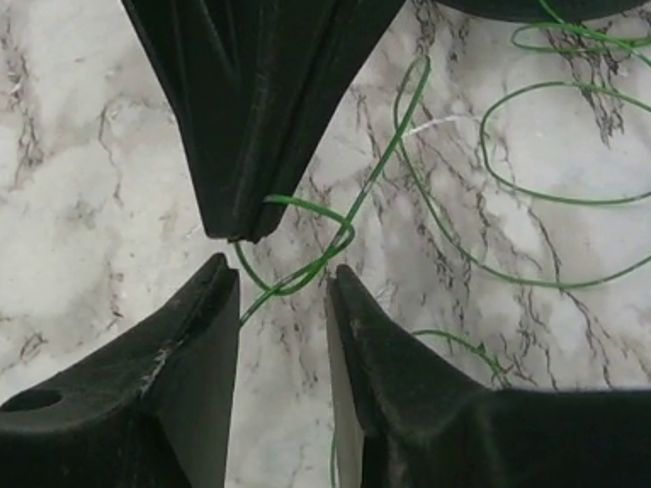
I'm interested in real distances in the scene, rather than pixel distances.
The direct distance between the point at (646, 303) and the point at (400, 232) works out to 4 inches.
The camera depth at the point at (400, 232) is 11 inches.
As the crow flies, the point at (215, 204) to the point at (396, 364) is 3 inches.
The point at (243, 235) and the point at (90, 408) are 3 inches apart.
